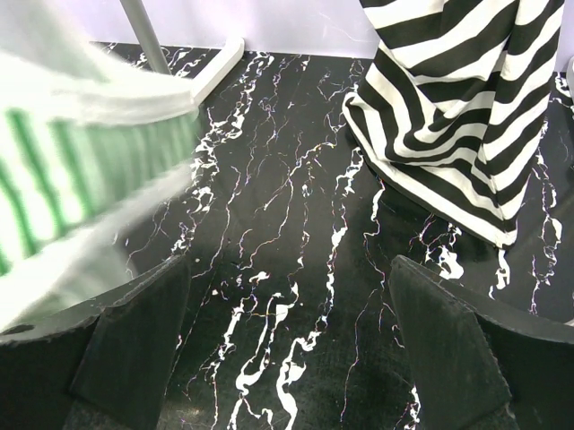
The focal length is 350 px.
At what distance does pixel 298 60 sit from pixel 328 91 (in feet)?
0.333

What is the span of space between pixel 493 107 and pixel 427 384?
0.247 metres

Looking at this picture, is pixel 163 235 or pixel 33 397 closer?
pixel 33 397

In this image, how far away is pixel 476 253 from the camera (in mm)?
382

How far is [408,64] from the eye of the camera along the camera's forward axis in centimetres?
29.8

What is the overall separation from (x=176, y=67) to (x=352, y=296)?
1.716 feet

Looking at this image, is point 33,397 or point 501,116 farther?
point 501,116

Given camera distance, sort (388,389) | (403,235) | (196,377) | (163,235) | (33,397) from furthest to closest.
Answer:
(163,235) → (403,235) → (196,377) → (388,389) → (33,397)

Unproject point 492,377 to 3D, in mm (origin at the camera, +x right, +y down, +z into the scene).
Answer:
(42, 33, 72)

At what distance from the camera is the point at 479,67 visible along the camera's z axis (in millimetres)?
257

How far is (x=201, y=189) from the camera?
1.561 feet

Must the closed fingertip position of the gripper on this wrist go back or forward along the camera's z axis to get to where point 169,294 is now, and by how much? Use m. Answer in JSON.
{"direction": "back", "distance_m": 0.025}

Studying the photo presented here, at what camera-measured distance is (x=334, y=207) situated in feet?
1.425

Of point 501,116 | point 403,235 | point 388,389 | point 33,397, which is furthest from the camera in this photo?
point 403,235

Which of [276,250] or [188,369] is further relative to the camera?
[276,250]

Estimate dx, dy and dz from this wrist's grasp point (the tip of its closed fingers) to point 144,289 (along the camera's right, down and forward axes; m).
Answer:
(-0.042, 0.002, -0.044)

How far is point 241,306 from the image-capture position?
381 mm

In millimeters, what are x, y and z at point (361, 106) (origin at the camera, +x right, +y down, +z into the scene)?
(95, -151, 468)

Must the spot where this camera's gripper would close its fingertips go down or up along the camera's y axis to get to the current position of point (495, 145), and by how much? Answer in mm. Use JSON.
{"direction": "up", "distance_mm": 82}

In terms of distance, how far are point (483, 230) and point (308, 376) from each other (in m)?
0.245

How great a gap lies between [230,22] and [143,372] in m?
0.634

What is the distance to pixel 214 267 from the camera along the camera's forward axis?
0.410 m

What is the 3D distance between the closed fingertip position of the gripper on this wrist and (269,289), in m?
0.246

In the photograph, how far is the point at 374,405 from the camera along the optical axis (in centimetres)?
31.6

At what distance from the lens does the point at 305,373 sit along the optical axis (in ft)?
1.108

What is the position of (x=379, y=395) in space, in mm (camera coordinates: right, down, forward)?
(82, 162, 320)
